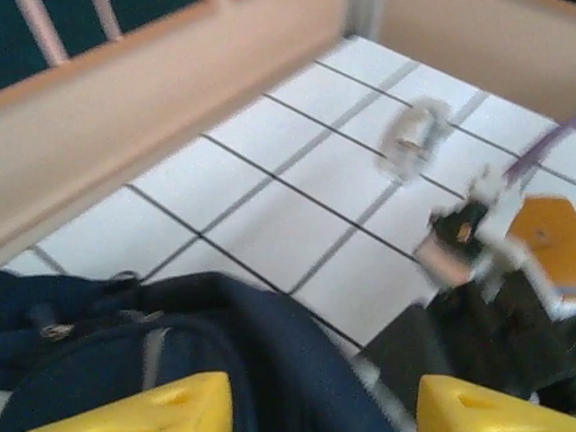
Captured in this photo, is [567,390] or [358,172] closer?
[567,390]

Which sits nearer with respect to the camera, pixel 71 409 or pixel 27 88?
pixel 71 409

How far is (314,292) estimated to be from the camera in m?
0.409

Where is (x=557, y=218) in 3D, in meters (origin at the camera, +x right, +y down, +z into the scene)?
(0.249, 0.002, 0.448)

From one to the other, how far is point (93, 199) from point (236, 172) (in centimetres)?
13.5

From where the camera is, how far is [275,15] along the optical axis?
59.6 cm

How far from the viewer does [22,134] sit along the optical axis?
418 mm

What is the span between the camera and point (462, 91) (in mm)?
615

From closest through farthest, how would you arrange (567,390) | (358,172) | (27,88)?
1. (567,390)
2. (27,88)
3. (358,172)

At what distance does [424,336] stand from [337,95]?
47.2cm

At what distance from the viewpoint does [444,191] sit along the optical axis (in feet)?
1.615

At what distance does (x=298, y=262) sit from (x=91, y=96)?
235 millimetres

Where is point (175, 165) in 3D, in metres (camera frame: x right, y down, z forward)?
(-0.111, -0.050, 0.506)

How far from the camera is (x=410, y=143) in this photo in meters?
0.513

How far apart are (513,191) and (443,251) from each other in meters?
0.044

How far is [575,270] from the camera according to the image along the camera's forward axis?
410 millimetres

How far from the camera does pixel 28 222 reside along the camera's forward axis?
0.451 m

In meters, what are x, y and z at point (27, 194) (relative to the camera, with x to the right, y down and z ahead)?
(-0.226, -0.019, 0.446)

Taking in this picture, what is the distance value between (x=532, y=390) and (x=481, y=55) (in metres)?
0.593

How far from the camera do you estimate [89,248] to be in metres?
0.433

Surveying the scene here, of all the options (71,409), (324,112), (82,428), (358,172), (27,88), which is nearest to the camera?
(82,428)

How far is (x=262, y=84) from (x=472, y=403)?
1.866 feet

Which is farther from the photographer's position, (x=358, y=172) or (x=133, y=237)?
(x=358, y=172)
